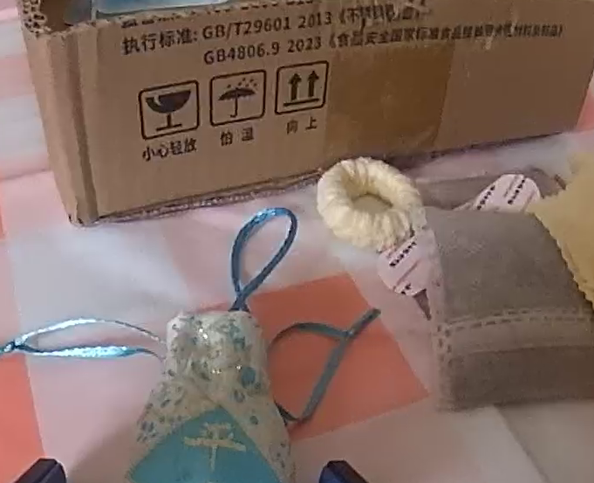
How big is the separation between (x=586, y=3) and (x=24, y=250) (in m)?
0.257

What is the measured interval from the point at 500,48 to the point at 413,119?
0.050 metres

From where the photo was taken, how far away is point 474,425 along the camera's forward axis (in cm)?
18.0

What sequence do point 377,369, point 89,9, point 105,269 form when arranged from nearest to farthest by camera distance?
point 377,369 → point 105,269 → point 89,9

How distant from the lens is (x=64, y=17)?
1.089ft

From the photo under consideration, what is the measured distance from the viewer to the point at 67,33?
0.578ft

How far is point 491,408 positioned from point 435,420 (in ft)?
0.062

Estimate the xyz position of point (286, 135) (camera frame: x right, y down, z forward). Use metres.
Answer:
(-0.003, -0.039, 0.238)

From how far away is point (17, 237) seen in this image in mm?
221

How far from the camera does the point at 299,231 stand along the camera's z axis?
0.238 meters

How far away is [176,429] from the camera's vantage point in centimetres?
13.6

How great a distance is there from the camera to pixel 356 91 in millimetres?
239

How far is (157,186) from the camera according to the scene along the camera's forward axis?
0.227m

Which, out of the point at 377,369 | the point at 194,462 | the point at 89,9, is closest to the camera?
the point at 194,462

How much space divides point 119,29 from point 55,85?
0.085ft

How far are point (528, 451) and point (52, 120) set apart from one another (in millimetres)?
178

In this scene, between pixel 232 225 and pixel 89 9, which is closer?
pixel 232 225

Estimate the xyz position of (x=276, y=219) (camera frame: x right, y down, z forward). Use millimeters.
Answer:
(-8, -8, 243)

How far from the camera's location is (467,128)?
277 millimetres

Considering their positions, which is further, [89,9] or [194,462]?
[89,9]

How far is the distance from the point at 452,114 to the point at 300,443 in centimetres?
15.9

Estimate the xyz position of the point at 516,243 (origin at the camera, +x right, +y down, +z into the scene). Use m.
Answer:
(0.072, -0.001, 0.203)

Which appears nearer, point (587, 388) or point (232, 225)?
point (587, 388)
